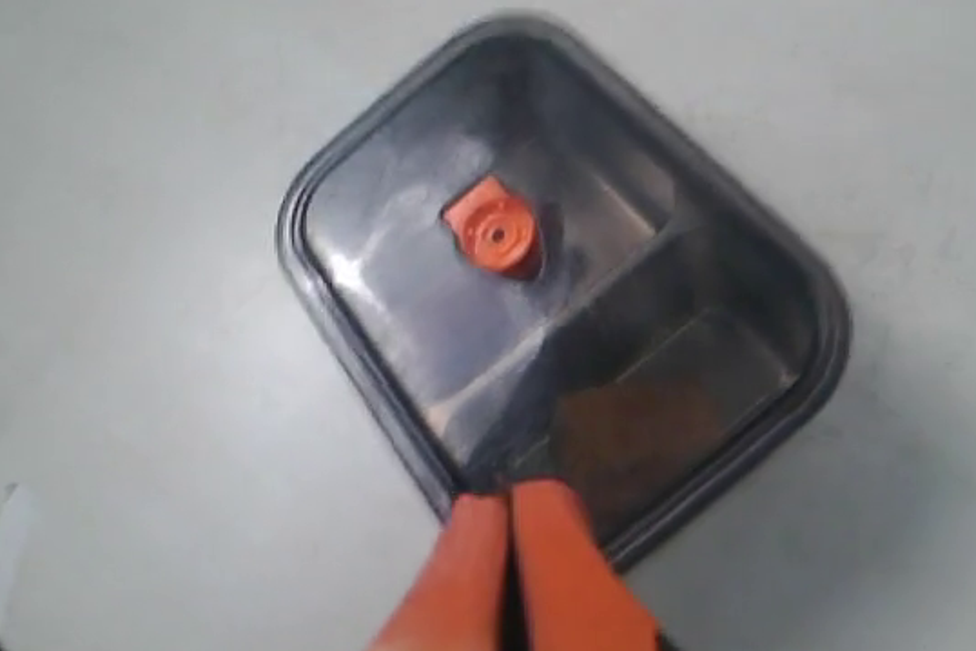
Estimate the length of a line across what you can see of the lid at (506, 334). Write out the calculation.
Actual span ≈ 15.6 cm
Opposite edges: (391, 434), (709, 158)
Apparent span = √((709 − 391)² + (434 − 158)²) = 421 px
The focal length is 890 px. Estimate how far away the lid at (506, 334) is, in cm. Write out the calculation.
Depth = focal length × actual span / apparent span = 890 × 15.6 / 421 = 33.0 cm
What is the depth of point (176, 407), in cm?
45.3
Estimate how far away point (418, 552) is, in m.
0.38
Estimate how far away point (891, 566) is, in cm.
32.0
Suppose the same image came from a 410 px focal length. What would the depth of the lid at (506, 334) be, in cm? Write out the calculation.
Depth = focal length × actual span / apparent span = 410 × 15.6 / 421 = 15.2 cm
